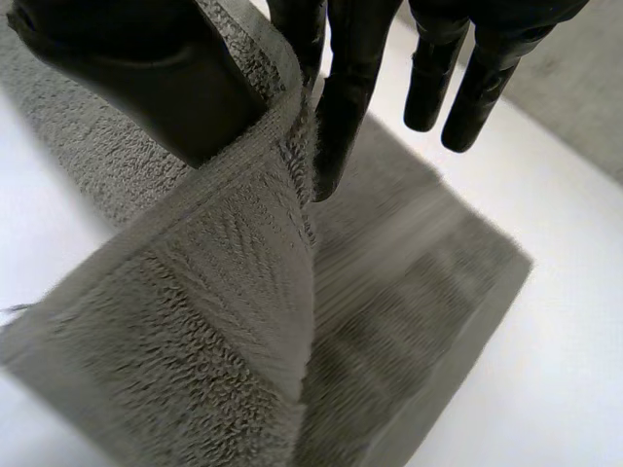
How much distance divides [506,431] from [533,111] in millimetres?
512

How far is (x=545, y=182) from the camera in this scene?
1.768ft

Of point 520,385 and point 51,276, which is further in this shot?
point 520,385

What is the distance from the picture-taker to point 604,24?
1.761 ft

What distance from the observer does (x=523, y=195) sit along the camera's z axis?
0.509 metres

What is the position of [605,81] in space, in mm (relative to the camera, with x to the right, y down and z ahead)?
(437, -219, 557)

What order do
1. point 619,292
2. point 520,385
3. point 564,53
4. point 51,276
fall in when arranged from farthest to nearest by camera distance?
point 564,53 > point 619,292 > point 520,385 > point 51,276

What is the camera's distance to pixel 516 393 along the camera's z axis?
1.207 feet

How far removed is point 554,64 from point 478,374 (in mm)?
504

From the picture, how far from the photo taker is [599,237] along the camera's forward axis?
506mm

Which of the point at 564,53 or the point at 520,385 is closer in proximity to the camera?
the point at 520,385

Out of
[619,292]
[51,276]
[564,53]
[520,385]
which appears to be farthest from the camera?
[564,53]

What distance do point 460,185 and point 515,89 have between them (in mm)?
280

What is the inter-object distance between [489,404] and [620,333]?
0.216 meters

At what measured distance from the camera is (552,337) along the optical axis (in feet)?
1.348

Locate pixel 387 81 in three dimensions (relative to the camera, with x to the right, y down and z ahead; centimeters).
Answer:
(11.5, -21.6, 55.3)

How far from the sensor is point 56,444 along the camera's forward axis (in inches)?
9.90

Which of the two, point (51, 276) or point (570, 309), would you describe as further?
point (570, 309)

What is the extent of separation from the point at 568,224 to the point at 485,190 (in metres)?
0.127

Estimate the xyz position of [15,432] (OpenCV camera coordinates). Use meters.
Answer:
(-0.191, 0.132, 0.249)

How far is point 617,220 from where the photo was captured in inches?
21.11

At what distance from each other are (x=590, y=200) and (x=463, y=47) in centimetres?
32.9

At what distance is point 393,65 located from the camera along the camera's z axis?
0.583 metres
